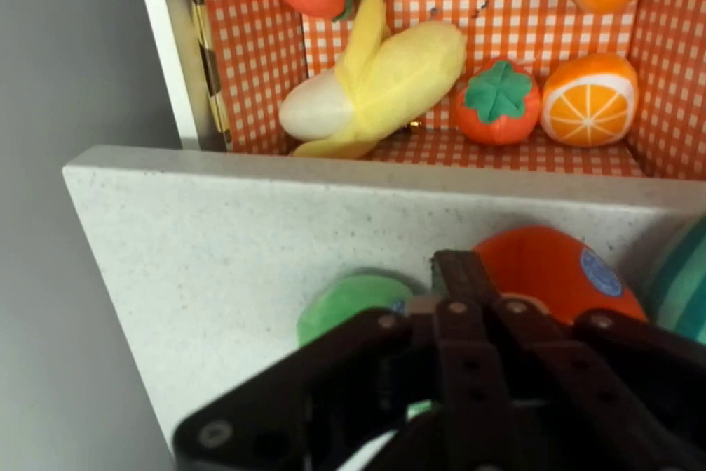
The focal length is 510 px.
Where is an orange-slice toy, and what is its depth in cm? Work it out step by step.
Position in the image: (589, 93)
Opposite edges: (589, 55), (589, 147)
Apparent span = 147 − 55 = 92 px
Physical span ≈ 5.4 cm
Depth = focal length × physical span ÷ apparent span = 510 × 5.4 ÷ 92 = 29.9 cm
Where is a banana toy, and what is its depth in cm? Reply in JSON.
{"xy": [393, 75], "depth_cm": 31.0}
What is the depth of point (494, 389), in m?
0.09
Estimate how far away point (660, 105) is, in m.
0.29
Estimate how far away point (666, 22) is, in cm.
28.0
